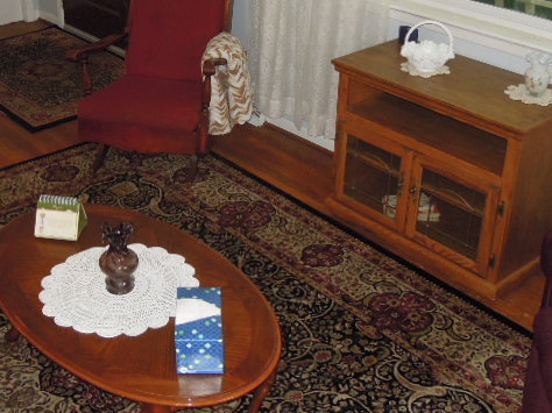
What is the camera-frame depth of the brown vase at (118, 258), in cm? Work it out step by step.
Edge pixels: (112, 223), (124, 294)
True span across the line of sight ≈ 21.6 cm
Apparent span = √((124 - 112)² + (294 - 223)²) = 72 px
Focal length ≈ 830 px
Depth = focal length · true span / apparent span = 830 · 21.6 / 72 = 249.0 cm
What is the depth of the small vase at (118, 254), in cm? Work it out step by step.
Edge pixels: (111, 223), (123, 295)
True span across the line of sight ≈ 21.7 cm
Apparent span = √((123 - 111)² + (295 - 223)²) = 73 px
Depth = focal length · true span / apparent span = 830 · 21.7 / 73 = 246.7 cm
